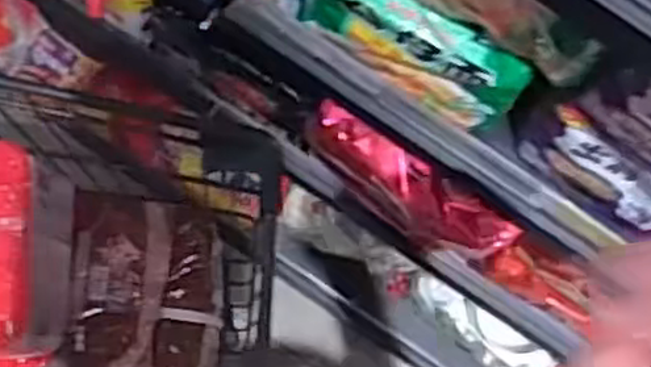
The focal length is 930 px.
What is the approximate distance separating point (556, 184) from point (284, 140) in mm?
335

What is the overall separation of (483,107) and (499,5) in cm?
13.5

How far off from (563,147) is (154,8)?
16.91 inches

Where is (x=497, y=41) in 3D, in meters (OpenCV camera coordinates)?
(0.110, -0.090, 0.612)

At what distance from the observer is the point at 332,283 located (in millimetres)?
1350

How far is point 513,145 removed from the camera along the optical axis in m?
0.75

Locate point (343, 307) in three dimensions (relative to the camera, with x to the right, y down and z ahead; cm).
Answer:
(2.8, 18.9, 140.3)

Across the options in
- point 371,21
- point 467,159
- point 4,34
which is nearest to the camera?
point 371,21

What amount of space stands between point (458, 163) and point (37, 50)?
1.933ft

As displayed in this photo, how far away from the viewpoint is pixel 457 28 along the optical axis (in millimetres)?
626

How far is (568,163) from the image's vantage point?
2.342ft

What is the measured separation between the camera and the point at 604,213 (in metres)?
0.73

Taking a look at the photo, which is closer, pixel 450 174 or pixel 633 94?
pixel 633 94

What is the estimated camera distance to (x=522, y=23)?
1.907 ft

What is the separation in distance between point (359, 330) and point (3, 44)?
0.66 m

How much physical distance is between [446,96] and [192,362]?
34.6 cm

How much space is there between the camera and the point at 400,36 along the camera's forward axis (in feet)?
2.09

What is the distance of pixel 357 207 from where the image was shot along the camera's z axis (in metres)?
1.04

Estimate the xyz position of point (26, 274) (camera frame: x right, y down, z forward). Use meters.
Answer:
(-0.253, 0.076, 0.767)

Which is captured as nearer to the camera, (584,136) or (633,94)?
(633,94)

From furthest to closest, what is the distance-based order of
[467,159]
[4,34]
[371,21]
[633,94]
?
[4,34] → [467,159] → [371,21] → [633,94]

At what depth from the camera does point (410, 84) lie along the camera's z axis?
70.2cm

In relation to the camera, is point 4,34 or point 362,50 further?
point 4,34
